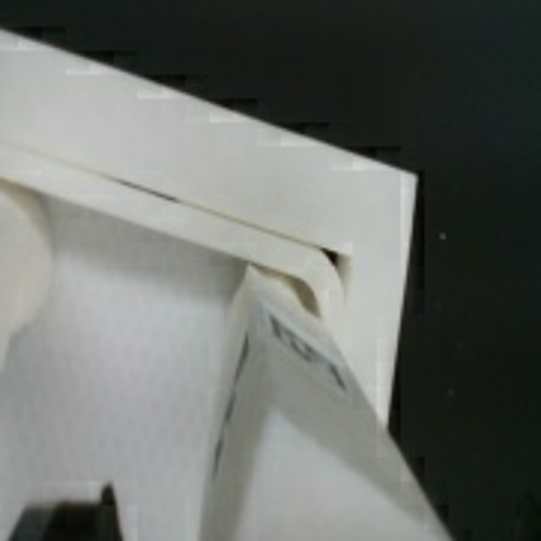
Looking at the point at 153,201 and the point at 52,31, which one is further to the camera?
the point at 52,31

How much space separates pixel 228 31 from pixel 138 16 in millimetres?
35

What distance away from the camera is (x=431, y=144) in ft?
0.650

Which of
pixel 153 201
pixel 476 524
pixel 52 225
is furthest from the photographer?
pixel 476 524

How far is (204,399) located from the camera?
19.9 cm

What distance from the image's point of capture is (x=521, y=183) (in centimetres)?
20.1

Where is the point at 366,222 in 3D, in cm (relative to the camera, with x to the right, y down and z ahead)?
(3.5, -1.0, 17.2)

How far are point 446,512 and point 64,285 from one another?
173 mm

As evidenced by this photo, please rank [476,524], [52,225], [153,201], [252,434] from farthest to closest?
[476,524], [52,225], [153,201], [252,434]

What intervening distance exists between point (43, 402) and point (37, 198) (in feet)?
0.157

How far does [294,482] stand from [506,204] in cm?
16.9

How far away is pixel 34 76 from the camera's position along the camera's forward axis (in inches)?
6.40

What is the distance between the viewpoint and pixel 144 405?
198 millimetres

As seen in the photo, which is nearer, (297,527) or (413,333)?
(297,527)

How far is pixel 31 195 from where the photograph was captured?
17.8 centimetres

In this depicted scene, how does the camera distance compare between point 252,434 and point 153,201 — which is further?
point 153,201

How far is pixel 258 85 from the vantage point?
194 mm

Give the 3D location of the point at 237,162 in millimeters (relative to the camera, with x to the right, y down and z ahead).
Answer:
(-12, -21, 168)

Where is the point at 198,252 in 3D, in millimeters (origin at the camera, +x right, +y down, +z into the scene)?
(-29, -4, 194)

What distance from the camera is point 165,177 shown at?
16.7cm

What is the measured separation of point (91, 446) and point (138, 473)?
0.80 inches

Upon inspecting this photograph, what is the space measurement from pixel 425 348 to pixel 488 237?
1.49 inches

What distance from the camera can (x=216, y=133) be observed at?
0.167 meters
